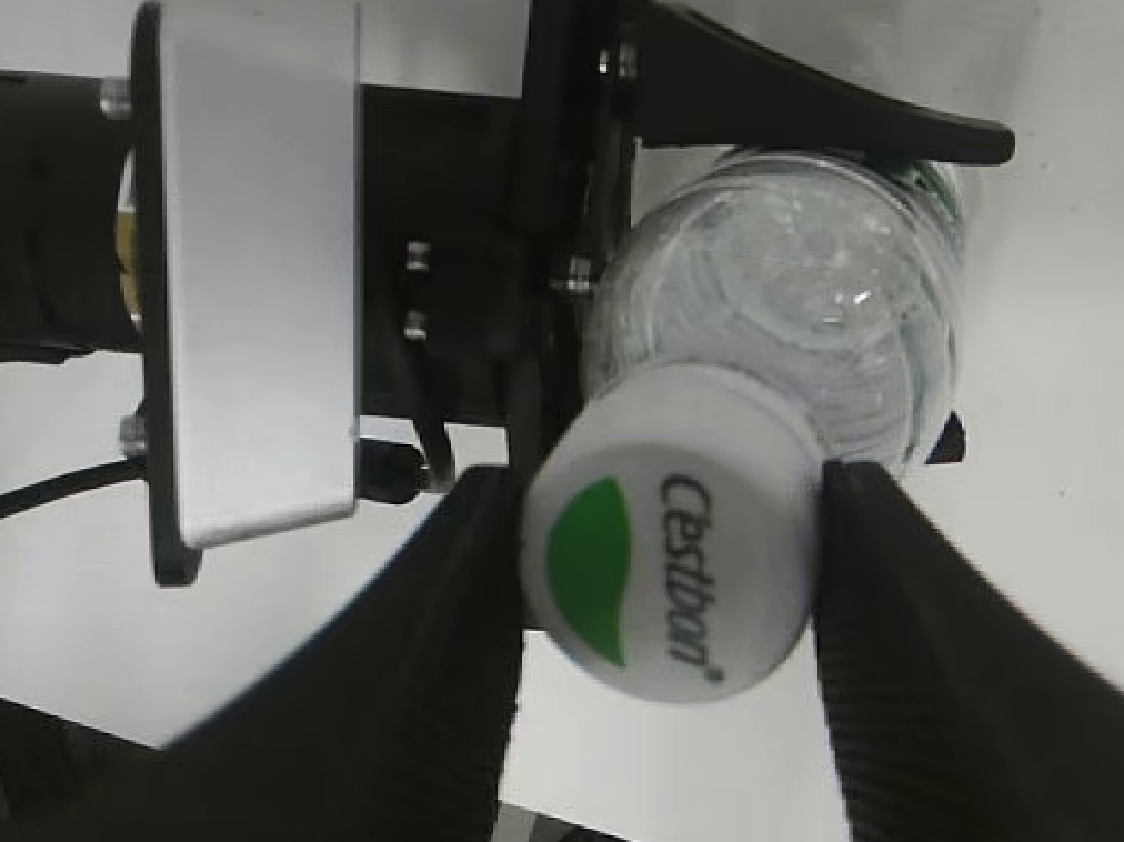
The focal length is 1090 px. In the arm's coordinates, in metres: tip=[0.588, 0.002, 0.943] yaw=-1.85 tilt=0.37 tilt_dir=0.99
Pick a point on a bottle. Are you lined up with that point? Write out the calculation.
Bottle: pixel (771, 325)
Going straight down, the gripper lands at: (674, 545)
Error right in the picture ≈ 0.003 m
Error up in the picture ≈ 0.016 m
Picture right, in the arm's axes = (cos(yaw), sin(yaw)) = (cos(-1.85), sin(-1.85)) = (-0.276, -0.961)
Picture up, in the arm's axes = (-sin(yaw), cos(yaw)) = (0.961, -0.276)
Move = error right × picture right + error up × picture up = 0.003 × (-0.276, -0.961) + 0.016 × (0.961, -0.276) = (0.015, -0.007) m
Target = tip + move = (0.588, 0.002) + (0.015, -0.007) = (0.603, -0.005) m
Distance to move = √(0.015² + (-0.007)²) = 0.017 m
Lined up (within 0.02 m)? 0.017 < 0.02, so yes
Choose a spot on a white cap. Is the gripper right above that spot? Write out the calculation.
White cap: pixel (671, 507)
Going straight down, the gripper lands at: (674, 545)
Error right in the picture ≈ 0.005 m
Error up in the picture ≈ 0.013 m
Picture right, in the arm's axes = (cos(yaw), sin(yaw)) = (cos(-1.85), sin(-1.85)) = (-0.276, -0.961)
Picture up, in the arm's axes = (-sin(yaw), cos(yaw)) = (0.961, -0.276)
Move = error right × picture right + error up × picture up = 0.005 × (-0.276, -0.961) + 0.013 × (0.961, -0.276) = (0.011, -0.008) m
Target = tip + move = (0.588, 0.002) + (0.011, -0.008) = (0.599, -0.006) m
Distance to move = √(0.011² + (-0.008)²) = 0.014 m
Lined up (within 0.02 m)? 0.014 < 0.02, so yes
